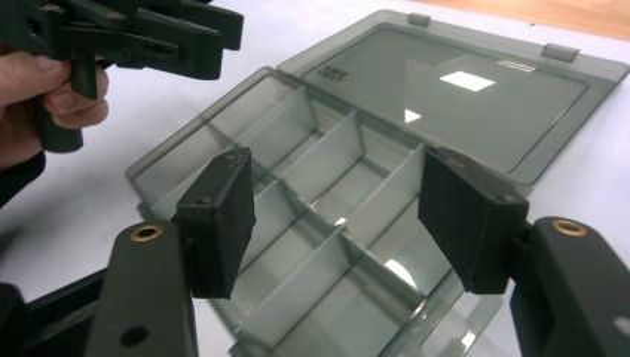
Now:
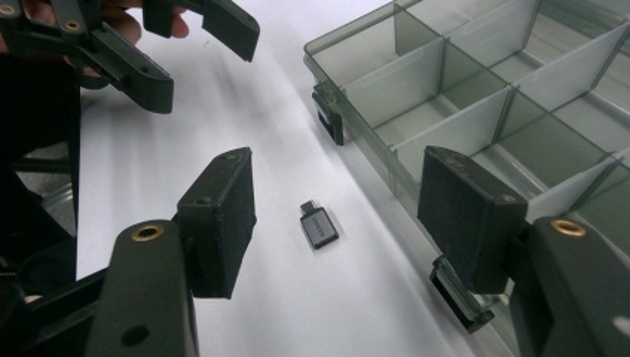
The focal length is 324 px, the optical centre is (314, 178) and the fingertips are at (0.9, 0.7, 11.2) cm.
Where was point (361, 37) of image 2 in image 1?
[176, 152]
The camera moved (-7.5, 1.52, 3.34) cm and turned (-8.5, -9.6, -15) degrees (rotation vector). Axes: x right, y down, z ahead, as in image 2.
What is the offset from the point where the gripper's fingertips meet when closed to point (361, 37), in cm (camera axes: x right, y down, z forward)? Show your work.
Match in image 1: (176, 152)
Lens distortion: small
Without the rotation = (176, 152) rotated by (8.5, 9.6, 15) degrees = (250, 78)
Shift in x = 250 - 361 = -111 px
Pixels from centre = 250 - 314 = -64 px
Depth = (focal length × move right - pixels from centre × move ahead) / shift = (324 × (-7.5) - (-64) × 3.34) / (-111) = (-2430 - (-213.76)) / (-111) = -2216.24 / (-111) = 20.0 cm
Right of the camera = (x - centre x) × depth / focal length = (361 - 314) × 20.0 / 324 = 2.9 cm
Down from the camera = (y - centre y) × depth / focal length = (37 - 178) × 20.0 / 324 = -8.7 cm
From the fingertips = (right, down, depth) - fingertips = (2.9, -8.7, 20.0) - (0.9, 0.7, 11.2) = (2.0, -9.4, 8.8) cm
Is that point where the fingertips would close? no
